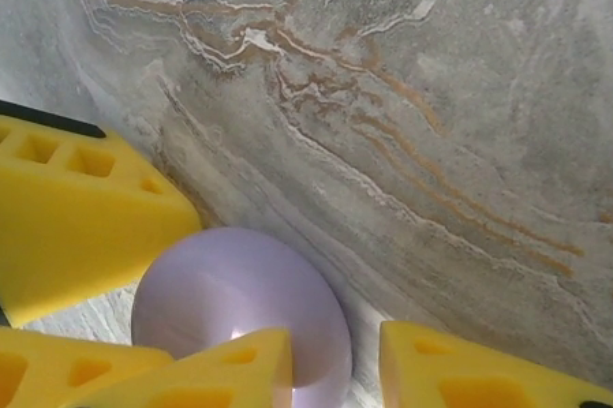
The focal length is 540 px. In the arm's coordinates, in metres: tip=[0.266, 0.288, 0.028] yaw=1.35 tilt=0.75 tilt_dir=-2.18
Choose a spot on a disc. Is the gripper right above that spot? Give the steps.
Disc: at (234, 296)
Where the gripper would land: (376, 320)
Gap right in the image ~ -0.020 m
Gap up in the image ~ 0.006 m
Image right, in the arm's axes = (cos(yaw), sin(yaw)) = (cos(1.35), sin(1.35)) = (0.219, 0.976)
Image up, in the arm's axes = (-sin(yaw), cos(yaw)) = (-0.976, 0.219)
Move = gap right * image right + gap up * image up = -0.020 * (0.219, 0.976) + 0.006 * (-0.976, 0.219) = (-0.010, -0.018) m
New position = tip + move = (0.266, 0.288) + (-0.010, -0.018) = (0.256, 0.270) m
Distance to move = sqrt((-0.010)**2 + (-0.018)**2) = 0.021 m
Lined up (within 0.02 m)? 0.021 >= 0.02, so no
